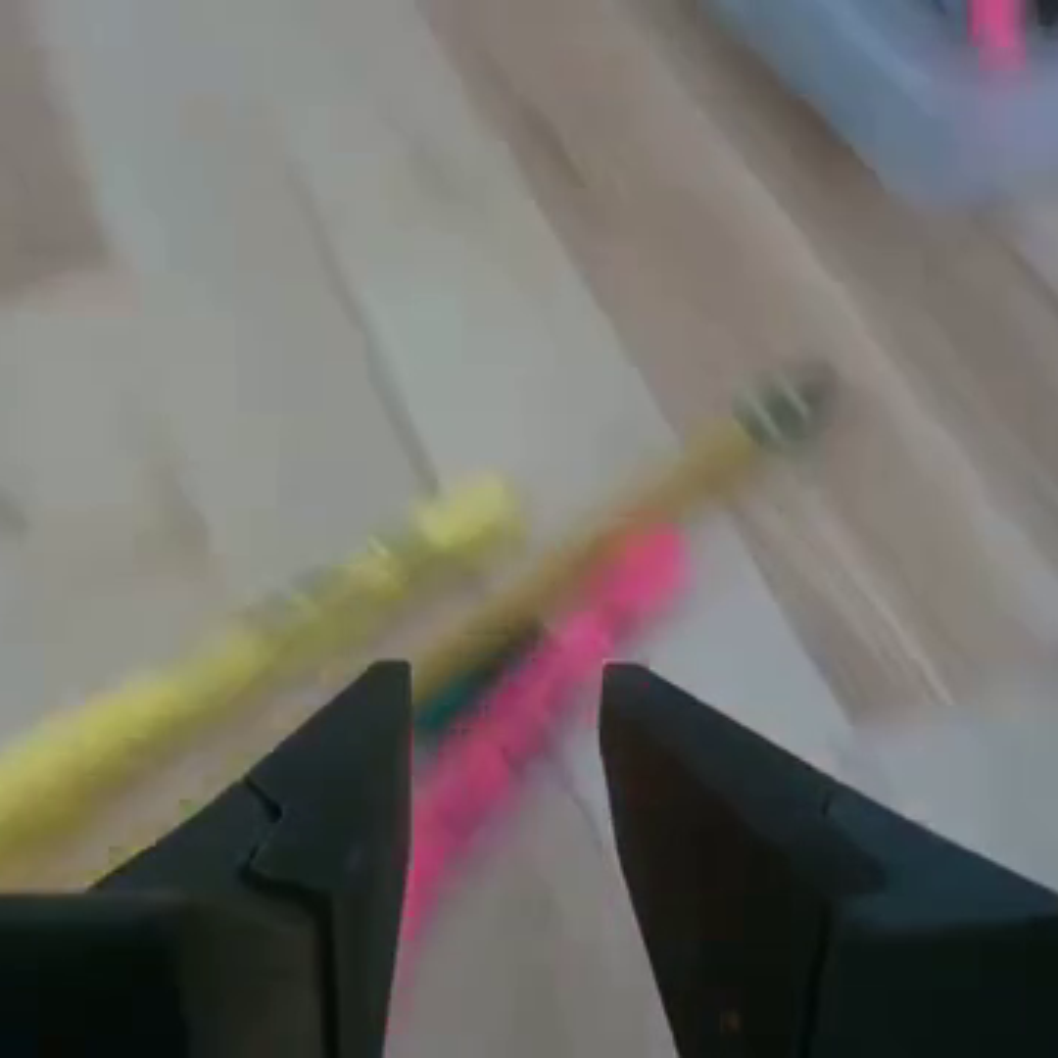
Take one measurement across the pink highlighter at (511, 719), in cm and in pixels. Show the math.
True size ≈ 1.2 cm
Edges: (486, 700), (547, 747)
Size in pixels = √((547 - 486)² + (747 - 700)²) = 77 px
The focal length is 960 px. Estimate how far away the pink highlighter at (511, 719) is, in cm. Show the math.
Distance from the camera = focal length × true size / size in pixels = 960 × 1.2 / 77 = 15.0 cm
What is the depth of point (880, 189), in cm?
19.7
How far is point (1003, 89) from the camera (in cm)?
17.3
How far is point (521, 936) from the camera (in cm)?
14.3
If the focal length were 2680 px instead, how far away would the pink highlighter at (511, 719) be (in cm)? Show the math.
Distance from the camera = focal length × true size / size in pixels = 2680 × 1.2 / 77 = 41.8 cm
